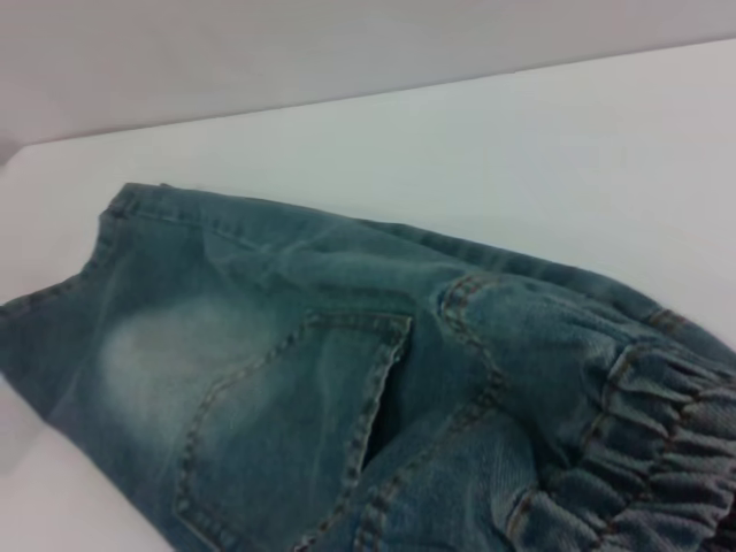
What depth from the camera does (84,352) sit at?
0.491 meters

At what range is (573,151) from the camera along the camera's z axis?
35.6 centimetres

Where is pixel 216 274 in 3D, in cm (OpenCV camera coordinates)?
(-10.3, -0.2, 45.3)

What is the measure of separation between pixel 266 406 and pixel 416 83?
0.754ft

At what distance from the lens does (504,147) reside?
385 millimetres

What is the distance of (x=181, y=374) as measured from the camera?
1.365ft

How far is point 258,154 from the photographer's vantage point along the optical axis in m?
0.527

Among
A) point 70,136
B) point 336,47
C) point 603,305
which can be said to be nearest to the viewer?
point 603,305

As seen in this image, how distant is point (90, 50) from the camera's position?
0.570 meters

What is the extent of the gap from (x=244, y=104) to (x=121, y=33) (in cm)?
10.2

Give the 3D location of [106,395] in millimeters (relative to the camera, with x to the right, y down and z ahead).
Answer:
(-171, 74, 445)

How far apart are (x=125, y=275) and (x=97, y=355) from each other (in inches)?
2.68

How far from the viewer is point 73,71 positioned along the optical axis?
0.617 meters

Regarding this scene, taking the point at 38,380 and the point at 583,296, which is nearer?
the point at 583,296

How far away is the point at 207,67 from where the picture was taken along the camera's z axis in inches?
20.89

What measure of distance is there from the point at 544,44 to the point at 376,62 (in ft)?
0.371

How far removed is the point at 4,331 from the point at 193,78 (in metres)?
0.251

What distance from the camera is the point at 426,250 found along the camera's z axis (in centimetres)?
36.5

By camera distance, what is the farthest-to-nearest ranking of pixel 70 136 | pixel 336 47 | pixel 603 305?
pixel 70 136, pixel 336 47, pixel 603 305

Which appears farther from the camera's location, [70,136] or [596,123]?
[70,136]

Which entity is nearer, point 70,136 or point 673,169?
point 673,169

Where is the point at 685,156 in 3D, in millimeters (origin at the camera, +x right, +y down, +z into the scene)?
(140, -55, 318)

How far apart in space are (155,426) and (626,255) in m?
0.270
